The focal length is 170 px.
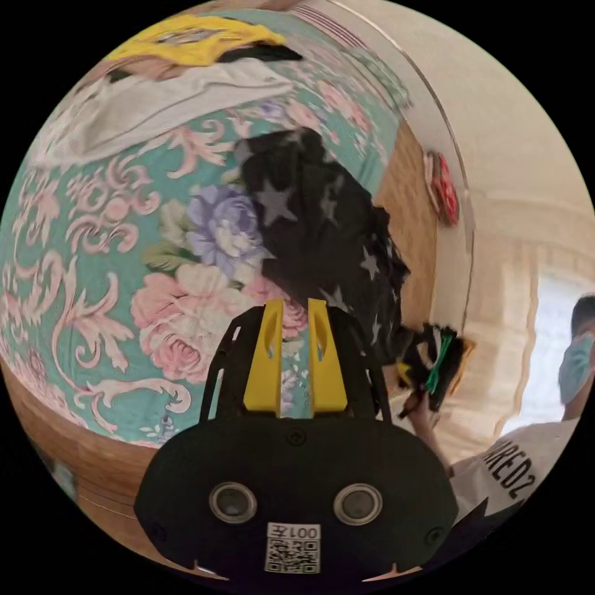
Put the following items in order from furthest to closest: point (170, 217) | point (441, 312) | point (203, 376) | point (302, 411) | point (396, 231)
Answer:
point (441, 312), point (396, 231), point (302, 411), point (203, 376), point (170, 217)

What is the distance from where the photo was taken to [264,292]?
24.8cm

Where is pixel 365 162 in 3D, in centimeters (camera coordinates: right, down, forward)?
(19.9, -42.2, 40.4)

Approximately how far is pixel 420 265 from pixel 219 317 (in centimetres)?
107.7

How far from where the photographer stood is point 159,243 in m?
0.155

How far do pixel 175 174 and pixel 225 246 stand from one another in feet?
0.395

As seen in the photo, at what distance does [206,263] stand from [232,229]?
56 millimetres

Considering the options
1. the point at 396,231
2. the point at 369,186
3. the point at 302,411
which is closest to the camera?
the point at 302,411

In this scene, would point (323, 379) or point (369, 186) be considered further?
point (369, 186)

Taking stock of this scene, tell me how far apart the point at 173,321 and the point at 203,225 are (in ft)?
0.398

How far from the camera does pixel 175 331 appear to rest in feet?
0.572

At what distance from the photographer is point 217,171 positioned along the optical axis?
18.1 centimetres

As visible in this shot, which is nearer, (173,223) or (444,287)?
(173,223)

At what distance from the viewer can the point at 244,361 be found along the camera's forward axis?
77mm

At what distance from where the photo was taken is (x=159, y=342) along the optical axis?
0.162m

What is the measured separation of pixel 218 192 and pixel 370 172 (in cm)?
47.5

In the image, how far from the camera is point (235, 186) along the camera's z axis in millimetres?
202

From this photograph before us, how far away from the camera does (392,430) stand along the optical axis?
46 millimetres

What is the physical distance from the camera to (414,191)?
0.775m

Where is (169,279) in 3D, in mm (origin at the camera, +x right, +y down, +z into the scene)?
(-149, -26, 167)

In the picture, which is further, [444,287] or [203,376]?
[444,287]

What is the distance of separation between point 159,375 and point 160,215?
0.625 ft

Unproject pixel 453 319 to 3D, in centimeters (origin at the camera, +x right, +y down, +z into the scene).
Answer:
(115.4, 13.0, 100.2)
